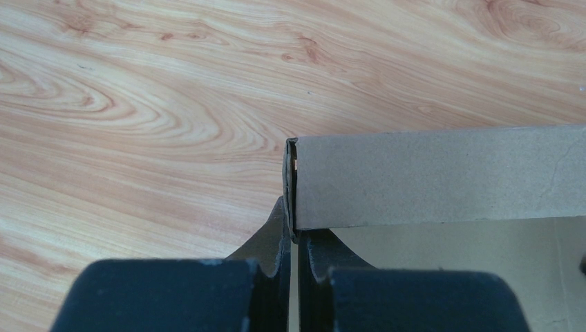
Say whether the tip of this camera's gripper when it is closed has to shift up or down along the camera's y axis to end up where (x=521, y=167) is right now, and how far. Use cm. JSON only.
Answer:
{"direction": "up", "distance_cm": 1.8}

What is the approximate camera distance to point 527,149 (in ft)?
0.304

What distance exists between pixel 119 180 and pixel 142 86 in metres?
0.074

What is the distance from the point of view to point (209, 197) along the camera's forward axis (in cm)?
21.9

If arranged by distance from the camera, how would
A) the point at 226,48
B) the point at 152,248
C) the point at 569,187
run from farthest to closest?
the point at 226,48 → the point at 152,248 → the point at 569,187

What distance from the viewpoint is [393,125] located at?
0.232 m

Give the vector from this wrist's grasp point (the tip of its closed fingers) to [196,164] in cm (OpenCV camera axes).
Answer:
(-7.4, -2.1, 7.3)

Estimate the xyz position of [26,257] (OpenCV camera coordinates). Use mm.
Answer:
(-192, 63, 209)

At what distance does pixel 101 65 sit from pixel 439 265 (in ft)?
0.976

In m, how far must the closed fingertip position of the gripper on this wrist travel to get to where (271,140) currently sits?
0.088

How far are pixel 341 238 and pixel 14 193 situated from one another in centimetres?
24.0

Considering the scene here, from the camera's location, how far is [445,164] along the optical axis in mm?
93

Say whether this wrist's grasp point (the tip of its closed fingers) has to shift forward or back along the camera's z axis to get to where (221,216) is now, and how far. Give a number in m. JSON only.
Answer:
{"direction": "forward", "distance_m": 0.068}

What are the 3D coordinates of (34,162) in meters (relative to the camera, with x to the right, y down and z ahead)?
(-0.194, -0.005, 0.218)

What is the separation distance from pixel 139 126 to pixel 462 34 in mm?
268

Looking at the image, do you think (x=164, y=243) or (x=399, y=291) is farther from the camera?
(x=164, y=243)

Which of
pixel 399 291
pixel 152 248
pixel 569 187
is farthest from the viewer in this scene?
pixel 152 248

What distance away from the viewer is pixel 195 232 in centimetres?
21.6

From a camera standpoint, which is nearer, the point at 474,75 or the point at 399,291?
the point at 399,291

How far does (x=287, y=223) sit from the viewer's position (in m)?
0.105

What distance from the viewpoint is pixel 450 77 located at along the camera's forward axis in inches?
9.40

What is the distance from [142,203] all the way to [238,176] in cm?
7.3

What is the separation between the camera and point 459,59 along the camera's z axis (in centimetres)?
24.1

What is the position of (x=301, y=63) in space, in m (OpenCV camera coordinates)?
(0.002, -0.083, 0.236)

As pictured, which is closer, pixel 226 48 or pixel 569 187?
pixel 569 187

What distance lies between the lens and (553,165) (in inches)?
3.65

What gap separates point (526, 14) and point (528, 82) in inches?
2.36
